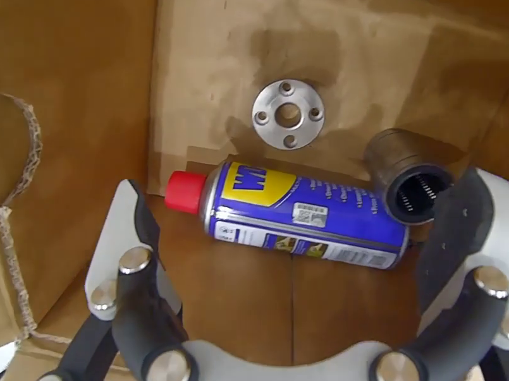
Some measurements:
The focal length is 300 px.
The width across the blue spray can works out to 6.0cm.
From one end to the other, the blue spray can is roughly 19.2cm.
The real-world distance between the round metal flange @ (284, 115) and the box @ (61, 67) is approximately 14.5cm.
